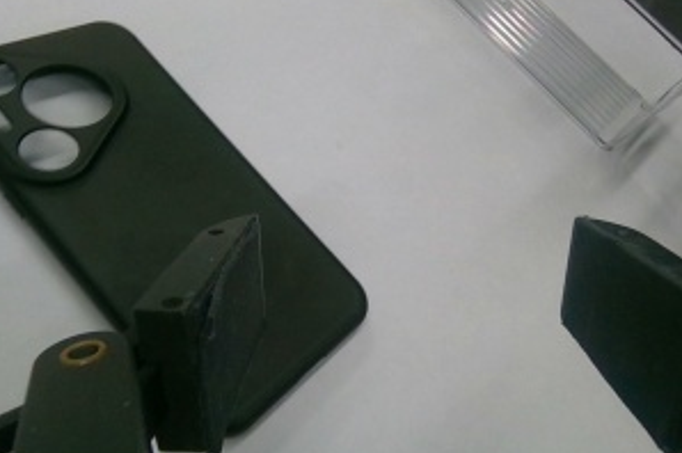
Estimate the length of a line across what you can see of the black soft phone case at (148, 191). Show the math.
True size: about 7.6 cm
Endpoints: (67, 266), (216, 130)
Size in the image = sqrt((216 - 67)^2 + (266 - 130)^2) = 202 px
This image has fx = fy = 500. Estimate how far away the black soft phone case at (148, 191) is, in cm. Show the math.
Depth = focal length * true size / size in the image = 500 * 7.6 / 202 = 18.8 cm
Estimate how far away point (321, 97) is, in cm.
24.8
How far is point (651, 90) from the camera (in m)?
0.392
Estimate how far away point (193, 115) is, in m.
0.199
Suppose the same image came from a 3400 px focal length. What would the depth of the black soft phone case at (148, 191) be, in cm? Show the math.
Depth = focal length * true size / size in the image = 3400 * 7.6 / 202 = 127.9 cm
